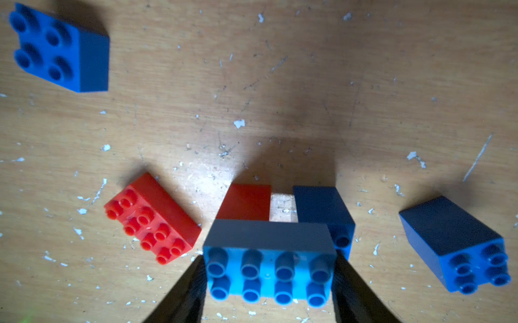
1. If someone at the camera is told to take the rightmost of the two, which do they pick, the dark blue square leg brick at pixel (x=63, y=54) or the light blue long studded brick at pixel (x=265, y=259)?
the light blue long studded brick
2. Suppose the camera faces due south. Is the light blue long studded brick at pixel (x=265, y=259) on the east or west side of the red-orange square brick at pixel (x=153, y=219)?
west
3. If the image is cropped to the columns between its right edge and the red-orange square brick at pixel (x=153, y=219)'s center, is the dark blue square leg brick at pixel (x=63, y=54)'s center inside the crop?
no
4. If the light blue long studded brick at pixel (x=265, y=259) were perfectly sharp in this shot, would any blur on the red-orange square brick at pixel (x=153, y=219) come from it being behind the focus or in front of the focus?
behind the focus
